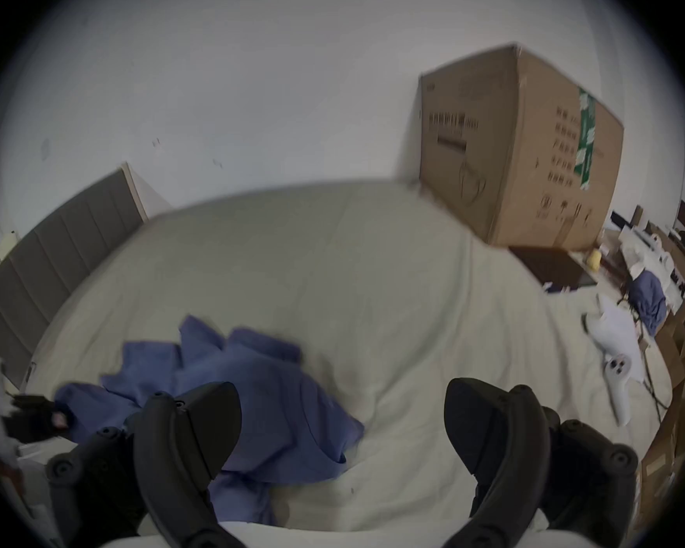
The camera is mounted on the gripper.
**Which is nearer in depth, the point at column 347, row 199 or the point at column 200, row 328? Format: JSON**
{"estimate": "point at column 200, row 328"}

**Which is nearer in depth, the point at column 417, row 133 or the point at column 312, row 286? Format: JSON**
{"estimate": "point at column 312, row 286"}

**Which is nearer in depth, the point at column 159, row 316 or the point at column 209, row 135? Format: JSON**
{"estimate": "point at column 159, row 316"}

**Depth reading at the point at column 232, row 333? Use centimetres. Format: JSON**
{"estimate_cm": 29.1}

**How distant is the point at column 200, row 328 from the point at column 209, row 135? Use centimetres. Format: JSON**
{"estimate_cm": 93.1}

